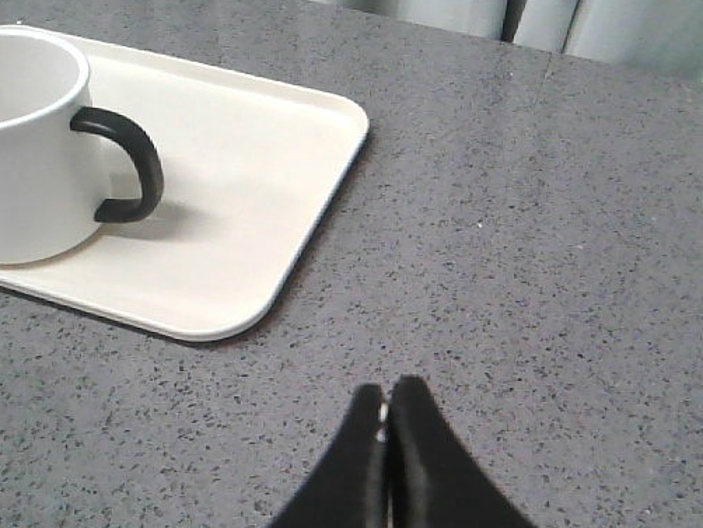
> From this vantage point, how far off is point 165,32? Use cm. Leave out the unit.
54.7
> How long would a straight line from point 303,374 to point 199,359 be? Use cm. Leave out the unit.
4.9
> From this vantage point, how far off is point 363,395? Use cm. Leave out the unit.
10.9
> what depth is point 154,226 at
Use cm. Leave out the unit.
38.8
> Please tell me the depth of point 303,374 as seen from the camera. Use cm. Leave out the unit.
32.3
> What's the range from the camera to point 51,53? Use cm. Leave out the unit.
35.9
